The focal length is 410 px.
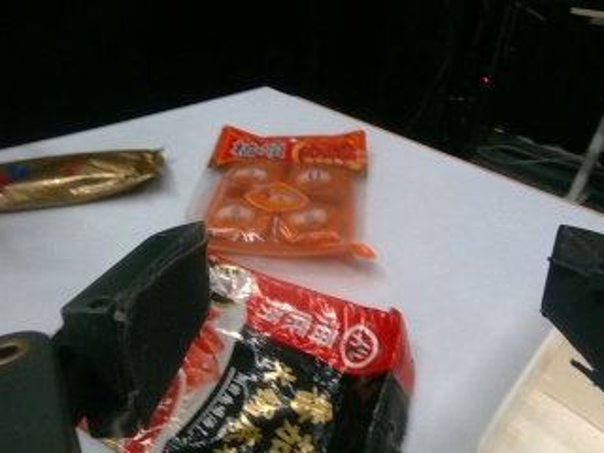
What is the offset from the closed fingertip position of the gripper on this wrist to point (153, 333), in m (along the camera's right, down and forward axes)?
(-0.043, 0.012, -0.040)

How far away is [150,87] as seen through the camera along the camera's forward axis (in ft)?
4.159

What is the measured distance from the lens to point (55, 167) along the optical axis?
0.443 meters

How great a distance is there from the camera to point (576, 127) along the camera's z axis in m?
1.881

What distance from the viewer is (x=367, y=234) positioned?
0.392 metres

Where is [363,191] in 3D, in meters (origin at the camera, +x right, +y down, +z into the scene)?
(0.069, -0.039, 0.456)

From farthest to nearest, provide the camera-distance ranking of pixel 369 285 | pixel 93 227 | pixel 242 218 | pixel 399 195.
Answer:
1. pixel 399 195
2. pixel 93 227
3. pixel 242 218
4. pixel 369 285

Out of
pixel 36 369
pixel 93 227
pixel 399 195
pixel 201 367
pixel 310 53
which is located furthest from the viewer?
pixel 310 53

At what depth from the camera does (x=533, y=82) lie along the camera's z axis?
6.353 feet

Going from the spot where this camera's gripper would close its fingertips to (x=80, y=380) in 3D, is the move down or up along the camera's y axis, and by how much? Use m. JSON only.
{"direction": "down", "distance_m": 0.017}

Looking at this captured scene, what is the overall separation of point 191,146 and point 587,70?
6.460ft

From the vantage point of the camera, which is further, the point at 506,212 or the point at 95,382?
the point at 506,212

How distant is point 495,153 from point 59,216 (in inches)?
78.65

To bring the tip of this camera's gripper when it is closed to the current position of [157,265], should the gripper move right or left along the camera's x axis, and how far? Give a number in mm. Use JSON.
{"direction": "left", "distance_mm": 43}

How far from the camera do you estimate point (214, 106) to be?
663 mm

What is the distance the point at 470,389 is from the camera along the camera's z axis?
258 mm

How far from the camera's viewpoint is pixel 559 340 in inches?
9.10

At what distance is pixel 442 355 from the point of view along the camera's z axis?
280 millimetres

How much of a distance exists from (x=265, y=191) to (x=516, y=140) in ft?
6.891

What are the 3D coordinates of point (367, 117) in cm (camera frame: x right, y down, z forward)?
(26.7, -44.1, 164.8)

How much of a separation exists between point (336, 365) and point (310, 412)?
0.035 metres

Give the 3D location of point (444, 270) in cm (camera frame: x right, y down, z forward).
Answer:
(12.5, 3.9, 35.1)

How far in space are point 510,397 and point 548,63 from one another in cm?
214.8

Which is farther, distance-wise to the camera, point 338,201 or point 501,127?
point 501,127

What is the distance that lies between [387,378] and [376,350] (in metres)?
0.028

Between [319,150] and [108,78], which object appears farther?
[108,78]

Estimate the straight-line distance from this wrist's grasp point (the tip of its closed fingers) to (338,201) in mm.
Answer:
308
